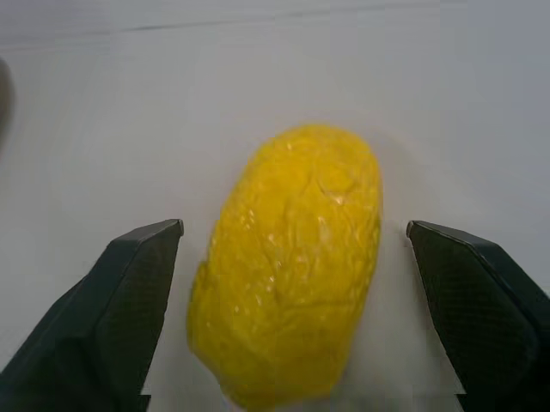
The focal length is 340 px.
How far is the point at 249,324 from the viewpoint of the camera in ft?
0.222

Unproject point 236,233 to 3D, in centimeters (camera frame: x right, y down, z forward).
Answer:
(-0.8, 0.7, 7.9)

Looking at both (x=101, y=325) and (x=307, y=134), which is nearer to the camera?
(x=101, y=325)

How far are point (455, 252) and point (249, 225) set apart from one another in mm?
47

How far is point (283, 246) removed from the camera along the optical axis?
0.075 meters

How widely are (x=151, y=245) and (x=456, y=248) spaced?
6.8cm

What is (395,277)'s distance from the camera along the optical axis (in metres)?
0.096

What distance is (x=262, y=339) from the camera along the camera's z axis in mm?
67

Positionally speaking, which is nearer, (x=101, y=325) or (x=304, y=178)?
(x=101, y=325)

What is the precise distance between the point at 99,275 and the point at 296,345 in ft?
0.133

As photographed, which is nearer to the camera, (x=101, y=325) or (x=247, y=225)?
(x=101, y=325)

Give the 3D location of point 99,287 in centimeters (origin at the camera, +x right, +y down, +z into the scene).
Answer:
(-3.1, 1.5, 6.1)

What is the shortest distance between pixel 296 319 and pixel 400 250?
48mm

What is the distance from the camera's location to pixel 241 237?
78 mm

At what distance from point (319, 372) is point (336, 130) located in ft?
0.204

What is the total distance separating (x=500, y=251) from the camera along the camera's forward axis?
0.071 meters

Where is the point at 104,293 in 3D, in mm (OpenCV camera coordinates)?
(-30, 16, 60)

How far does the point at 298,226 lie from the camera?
0.077 meters

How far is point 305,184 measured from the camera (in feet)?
0.265

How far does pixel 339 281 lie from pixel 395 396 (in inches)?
1.50

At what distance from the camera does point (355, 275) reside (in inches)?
3.04
